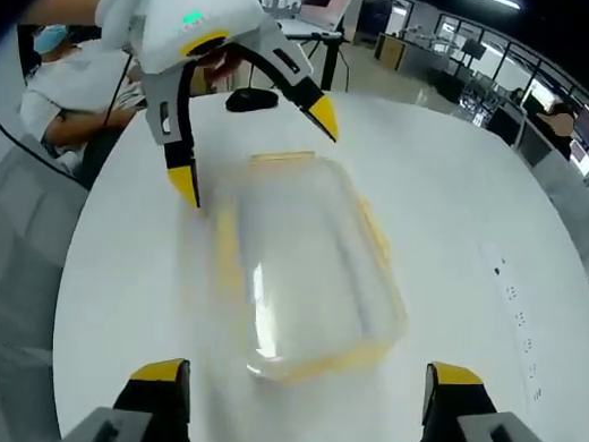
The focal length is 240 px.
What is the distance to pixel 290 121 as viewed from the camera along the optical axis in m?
0.401

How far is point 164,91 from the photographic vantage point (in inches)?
5.51

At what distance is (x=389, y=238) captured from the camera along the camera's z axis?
0.263 meters

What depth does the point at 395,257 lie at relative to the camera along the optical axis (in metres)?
0.247

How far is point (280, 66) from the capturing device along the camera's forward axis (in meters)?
0.153

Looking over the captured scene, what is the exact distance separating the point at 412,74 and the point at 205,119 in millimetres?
4558

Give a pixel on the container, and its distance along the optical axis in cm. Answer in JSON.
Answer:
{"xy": [301, 268], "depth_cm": 23.0}

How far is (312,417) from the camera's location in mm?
144

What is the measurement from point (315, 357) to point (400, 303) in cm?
10.3

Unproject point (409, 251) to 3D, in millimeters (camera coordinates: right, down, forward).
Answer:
(134, 33, 255)

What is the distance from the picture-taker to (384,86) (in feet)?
9.068

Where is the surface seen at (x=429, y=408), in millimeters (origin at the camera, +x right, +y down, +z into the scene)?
(52, 70, 59)

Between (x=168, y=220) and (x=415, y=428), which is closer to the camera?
(x=415, y=428)

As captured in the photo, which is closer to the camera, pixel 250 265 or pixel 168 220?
pixel 250 265

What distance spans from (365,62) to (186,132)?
15.119ft

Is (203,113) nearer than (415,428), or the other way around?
(415,428)

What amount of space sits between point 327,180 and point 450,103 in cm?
428.0

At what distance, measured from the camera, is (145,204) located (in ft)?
0.864
